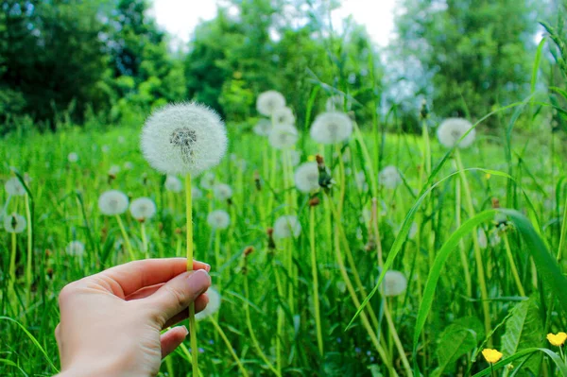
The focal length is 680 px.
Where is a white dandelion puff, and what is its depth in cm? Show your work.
Pixel: (183, 139)
Edges: (141, 142), (226, 136)
Apparent size = √((226 - 141)² + (142 - 136)²) = 85 px
True size ≈ 5.5 cm
Distance = focal length · true size / apparent size = 680 · 5.5 / 85 = 44.0 cm
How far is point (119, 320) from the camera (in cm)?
40.3
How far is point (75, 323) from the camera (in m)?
0.407
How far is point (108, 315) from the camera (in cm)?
40.6
